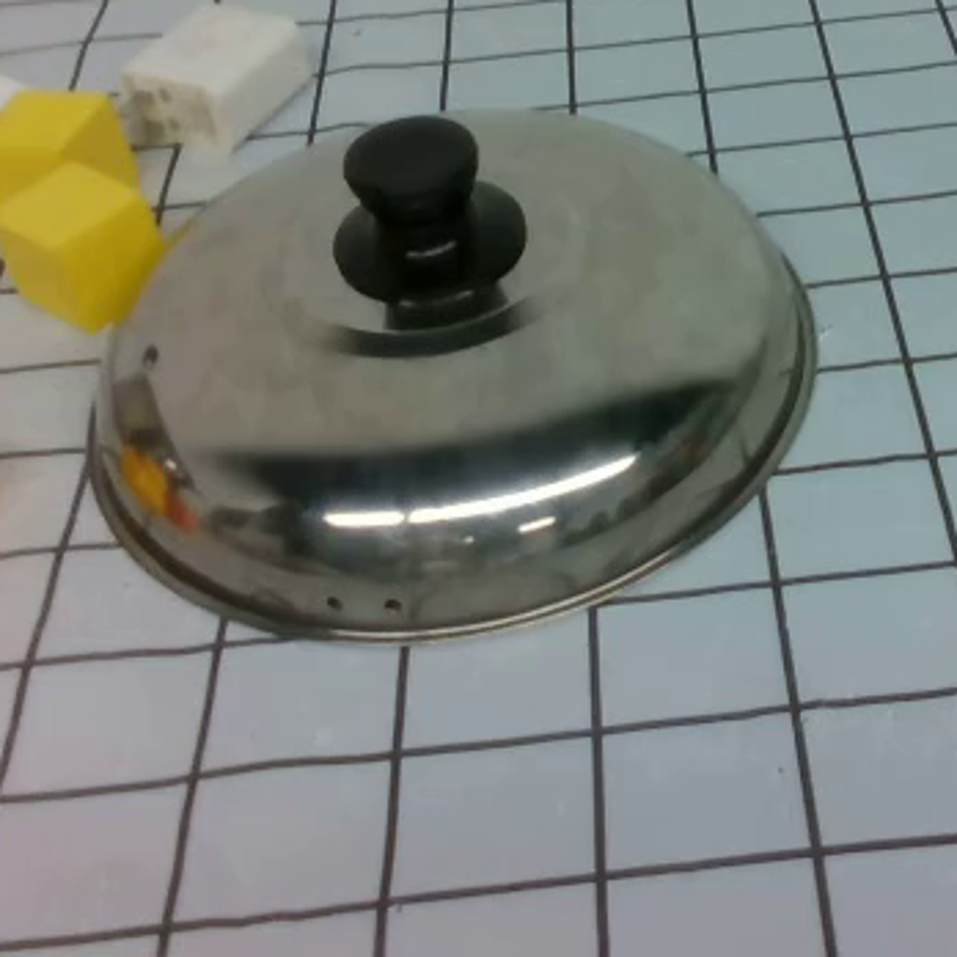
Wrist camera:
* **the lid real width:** 5.6 in
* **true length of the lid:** 8.0 in
